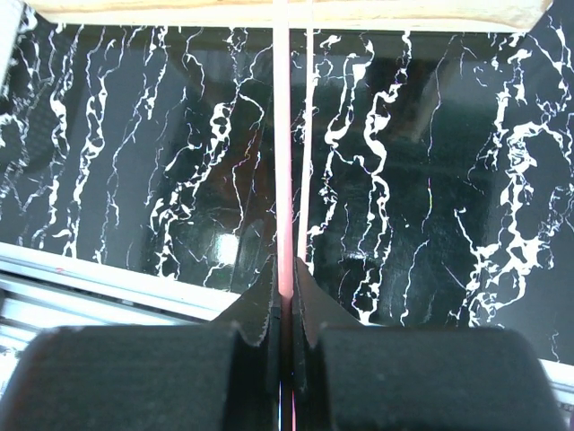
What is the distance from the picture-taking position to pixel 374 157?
356 millimetres

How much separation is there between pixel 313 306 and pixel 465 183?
0.302 meters

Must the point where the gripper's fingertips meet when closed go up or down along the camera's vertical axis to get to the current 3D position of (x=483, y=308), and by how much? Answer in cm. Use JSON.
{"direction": "down", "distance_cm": 6.2}

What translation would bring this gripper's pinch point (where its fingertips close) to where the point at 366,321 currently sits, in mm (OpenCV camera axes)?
(74, 79, 187)

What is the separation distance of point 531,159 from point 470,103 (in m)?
0.078

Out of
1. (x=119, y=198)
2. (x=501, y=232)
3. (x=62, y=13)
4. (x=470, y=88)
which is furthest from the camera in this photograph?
(x=62, y=13)

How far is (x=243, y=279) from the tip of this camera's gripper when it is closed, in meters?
0.223

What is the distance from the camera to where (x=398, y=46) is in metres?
0.368

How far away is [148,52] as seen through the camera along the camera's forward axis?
42.1cm

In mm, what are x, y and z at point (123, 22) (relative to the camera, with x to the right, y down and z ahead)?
(-206, -242, 428)

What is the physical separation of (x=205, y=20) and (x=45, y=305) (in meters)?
0.377

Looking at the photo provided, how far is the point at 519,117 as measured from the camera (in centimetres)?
33.7

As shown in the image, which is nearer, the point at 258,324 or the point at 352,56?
the point at 258,324

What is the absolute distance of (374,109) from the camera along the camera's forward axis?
1.191ft

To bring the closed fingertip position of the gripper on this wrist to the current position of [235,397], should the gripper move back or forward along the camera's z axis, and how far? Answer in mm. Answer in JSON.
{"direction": "back", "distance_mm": 109}

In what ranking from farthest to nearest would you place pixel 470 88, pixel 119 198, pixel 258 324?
1. pixel 119 198
2. pixel 470 88
3. pixel 258 324

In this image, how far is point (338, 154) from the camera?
1.192 ft

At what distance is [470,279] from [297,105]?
0.246 meters

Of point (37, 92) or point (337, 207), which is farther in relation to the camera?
point (37, 92)

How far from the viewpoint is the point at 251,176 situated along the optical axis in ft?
1.236

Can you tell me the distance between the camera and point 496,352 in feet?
0.105

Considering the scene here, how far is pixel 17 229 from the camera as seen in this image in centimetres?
42.0

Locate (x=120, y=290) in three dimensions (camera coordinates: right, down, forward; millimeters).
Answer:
(-188, 78, 386)

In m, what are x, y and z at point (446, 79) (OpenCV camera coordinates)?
(0.158, -0.142, 0.354)

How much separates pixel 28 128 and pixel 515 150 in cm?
55.8

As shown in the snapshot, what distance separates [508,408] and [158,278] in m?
0.389
